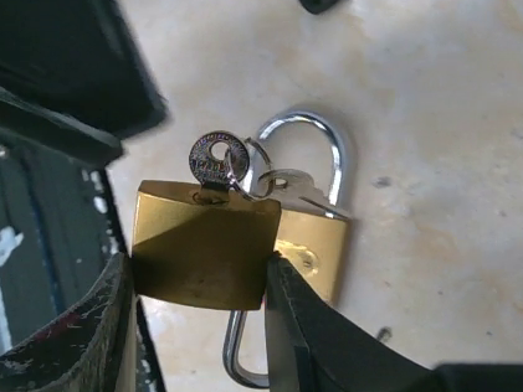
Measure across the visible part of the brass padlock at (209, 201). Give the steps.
Actual span ≈ 4.6 cm
Edges: (196, 305), (218, 132)
Apparent span = √((218 - 196)² + (305 - 132)²) = 174 px
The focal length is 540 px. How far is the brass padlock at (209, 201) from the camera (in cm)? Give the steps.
Depth = focal length × actual span / apparent span = 540 × 4.6 / 174 = 14.3 cm
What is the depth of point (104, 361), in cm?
8.2
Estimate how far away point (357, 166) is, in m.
0.268
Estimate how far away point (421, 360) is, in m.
0.250
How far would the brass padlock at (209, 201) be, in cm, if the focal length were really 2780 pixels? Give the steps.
Depth = focal length × actual span / apparent span = 2780 × 4.6 / 174 = 73.5 cm
